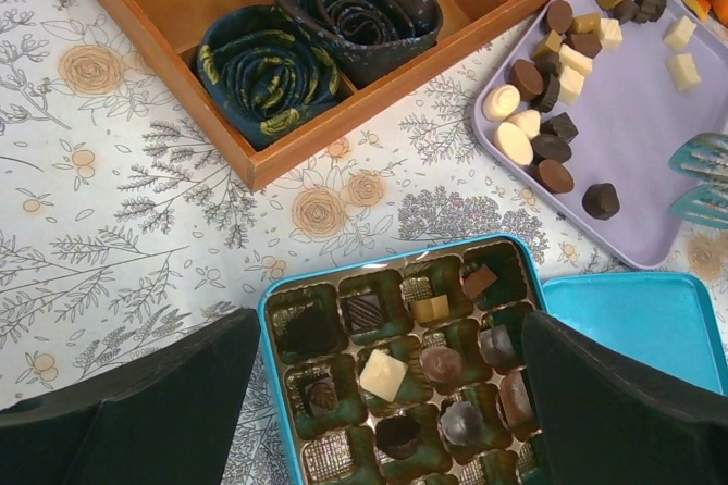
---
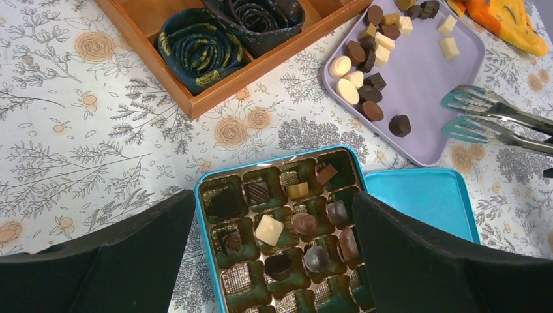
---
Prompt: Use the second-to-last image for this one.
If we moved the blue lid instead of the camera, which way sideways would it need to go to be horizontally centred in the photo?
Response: left

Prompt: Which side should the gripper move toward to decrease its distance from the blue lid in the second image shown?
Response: right

